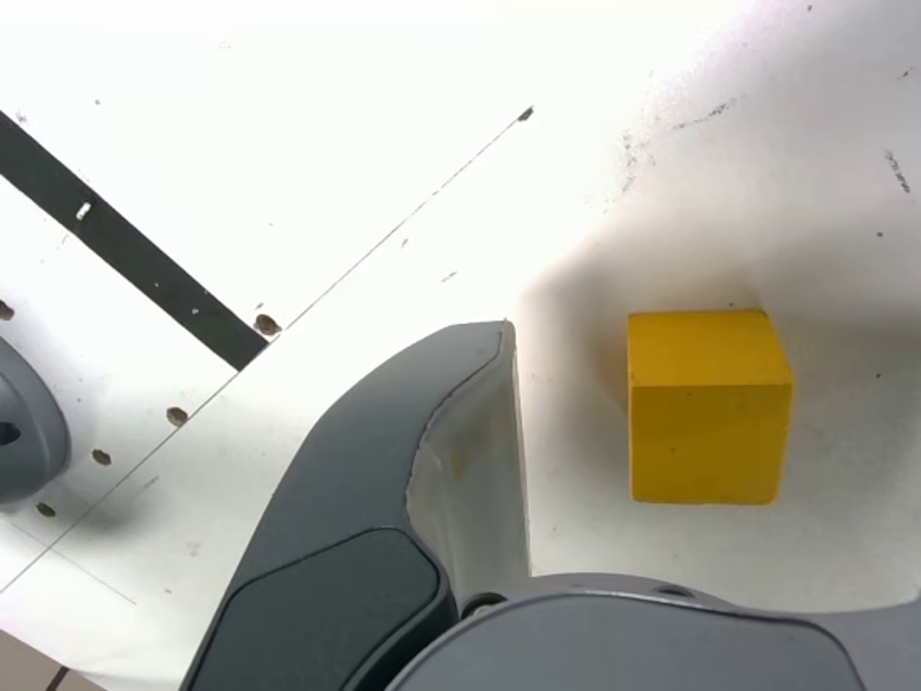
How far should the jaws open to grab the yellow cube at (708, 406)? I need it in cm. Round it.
It's about 4 centimeters across.

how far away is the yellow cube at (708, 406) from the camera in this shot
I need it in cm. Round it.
That's 16 centimeters.

